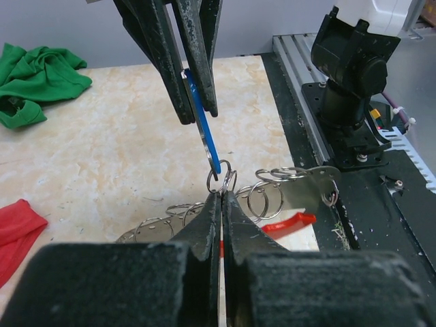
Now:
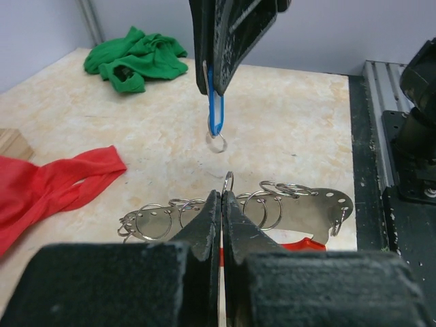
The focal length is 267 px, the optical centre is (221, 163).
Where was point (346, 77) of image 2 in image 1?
[259, 56]
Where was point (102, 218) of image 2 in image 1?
hidden
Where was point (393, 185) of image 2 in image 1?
[329, 158]
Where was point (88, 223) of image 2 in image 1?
hidden
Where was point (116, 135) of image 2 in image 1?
[24, 183]
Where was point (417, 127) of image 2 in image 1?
[336, 97]
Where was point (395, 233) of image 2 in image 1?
[343, 206]
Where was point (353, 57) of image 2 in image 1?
[261, 34]
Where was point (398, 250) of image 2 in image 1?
[349, 223]
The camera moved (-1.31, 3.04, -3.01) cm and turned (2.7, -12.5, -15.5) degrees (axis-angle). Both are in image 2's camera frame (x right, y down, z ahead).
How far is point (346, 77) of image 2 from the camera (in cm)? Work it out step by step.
Match in image 1: (259, 56)
Lens distortion: small
Without the rotation = (259, 56) rotated by (-2.7, 12.5, 15.5) degrees = (347, 86)
Shift in y = 86 - 77 = 9 px, too small to triangulate
Estimated depth ≈ 57.2 cm
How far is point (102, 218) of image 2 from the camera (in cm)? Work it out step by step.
Match in image 1: hidden, so can't triangulate
Estimated depth ≈ 33.3 cm
